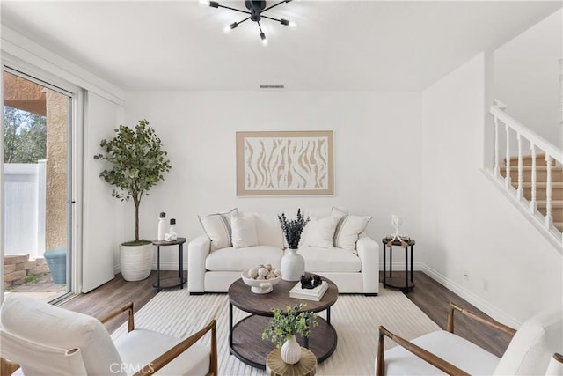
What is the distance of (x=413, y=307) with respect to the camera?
2.82m

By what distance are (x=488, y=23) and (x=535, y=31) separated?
2.34m

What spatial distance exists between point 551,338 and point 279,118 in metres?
3.68

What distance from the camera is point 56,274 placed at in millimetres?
3082

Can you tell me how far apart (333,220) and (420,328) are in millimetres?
1454

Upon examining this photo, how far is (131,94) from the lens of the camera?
4109 millimetres

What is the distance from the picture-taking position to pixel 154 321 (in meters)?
2.57

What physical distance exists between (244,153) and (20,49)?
2574 millimetres

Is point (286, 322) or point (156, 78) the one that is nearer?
point (286, 322)

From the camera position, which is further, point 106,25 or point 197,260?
point 197,260

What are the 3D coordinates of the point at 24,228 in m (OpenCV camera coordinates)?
(-2.57, 0.40, 2.67)

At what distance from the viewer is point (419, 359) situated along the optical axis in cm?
139

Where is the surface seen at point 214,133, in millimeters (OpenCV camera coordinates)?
(-1038, -841, 4129)

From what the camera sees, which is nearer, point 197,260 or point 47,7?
point 47,7

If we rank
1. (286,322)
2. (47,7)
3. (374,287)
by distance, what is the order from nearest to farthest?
1. (286,322)
2. (47,7)
3. (374,287)

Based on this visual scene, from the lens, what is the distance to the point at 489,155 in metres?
2.87

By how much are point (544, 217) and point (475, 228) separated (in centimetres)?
64

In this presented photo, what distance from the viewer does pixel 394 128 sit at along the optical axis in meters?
4.08

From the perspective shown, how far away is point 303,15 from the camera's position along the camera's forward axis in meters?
2.21

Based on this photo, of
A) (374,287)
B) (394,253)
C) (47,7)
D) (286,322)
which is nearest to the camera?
(286,322)

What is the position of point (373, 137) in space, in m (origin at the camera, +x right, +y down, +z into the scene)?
(1.40, -0.77, 4.09)

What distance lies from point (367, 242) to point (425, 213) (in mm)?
1395

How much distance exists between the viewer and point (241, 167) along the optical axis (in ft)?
13.5
